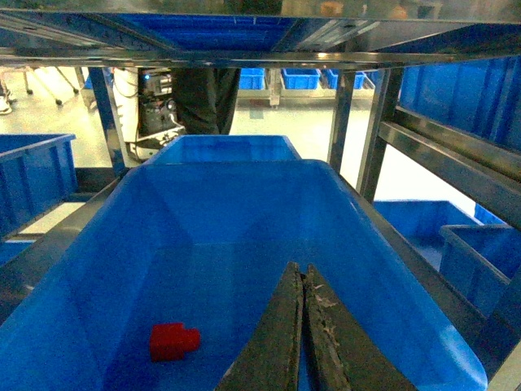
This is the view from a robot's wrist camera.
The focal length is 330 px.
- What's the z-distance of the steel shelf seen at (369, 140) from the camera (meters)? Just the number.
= 0.961
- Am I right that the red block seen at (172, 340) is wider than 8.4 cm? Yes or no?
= no
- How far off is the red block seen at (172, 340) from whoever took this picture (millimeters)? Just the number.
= 379
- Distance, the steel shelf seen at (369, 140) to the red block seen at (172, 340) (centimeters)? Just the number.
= 79.5
